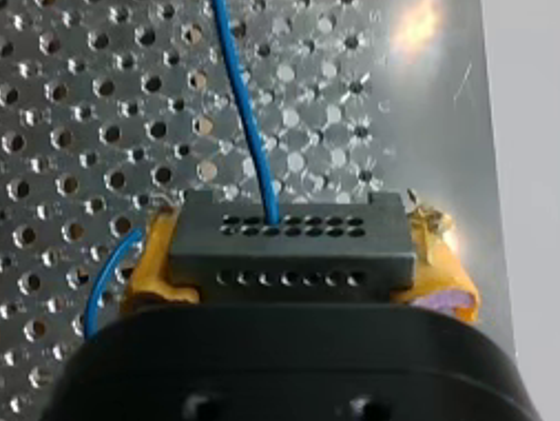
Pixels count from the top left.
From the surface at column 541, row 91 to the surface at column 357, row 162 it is 0.101 m.
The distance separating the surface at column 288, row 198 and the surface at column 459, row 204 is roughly 0.081 m.
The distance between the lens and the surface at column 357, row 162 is 0.310 m.
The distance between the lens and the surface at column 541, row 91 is 0.326 m.
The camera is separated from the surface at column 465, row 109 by 0.314 m.
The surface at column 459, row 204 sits 0.314 m from the camera.
